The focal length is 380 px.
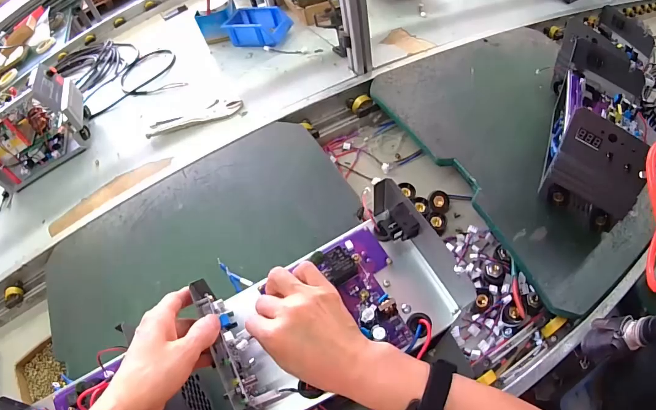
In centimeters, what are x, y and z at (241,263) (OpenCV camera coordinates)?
(-13.3, 9.0, 56.4)

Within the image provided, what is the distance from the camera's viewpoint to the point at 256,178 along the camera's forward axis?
0.656 meters

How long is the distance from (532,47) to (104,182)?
3.547 feet

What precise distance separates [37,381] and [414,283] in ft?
2.332

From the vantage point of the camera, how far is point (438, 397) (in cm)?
25.9

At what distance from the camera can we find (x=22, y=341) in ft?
1.992

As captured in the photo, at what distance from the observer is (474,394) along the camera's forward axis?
263mm

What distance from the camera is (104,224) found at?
0.633 meters

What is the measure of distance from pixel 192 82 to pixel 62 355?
0.683 meters

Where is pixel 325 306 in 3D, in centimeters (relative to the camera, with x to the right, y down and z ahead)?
(-0.1, 8.3, 30.0)

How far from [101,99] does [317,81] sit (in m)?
0.603

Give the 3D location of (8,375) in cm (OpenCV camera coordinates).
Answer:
(-69.5, 36.8, 54.1)

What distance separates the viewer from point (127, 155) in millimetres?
742

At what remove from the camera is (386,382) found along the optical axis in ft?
0.904

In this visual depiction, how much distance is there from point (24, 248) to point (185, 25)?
38.07 inches

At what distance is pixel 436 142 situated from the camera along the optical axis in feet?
2.132

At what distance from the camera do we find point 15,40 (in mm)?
1320

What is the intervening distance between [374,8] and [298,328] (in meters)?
0.967
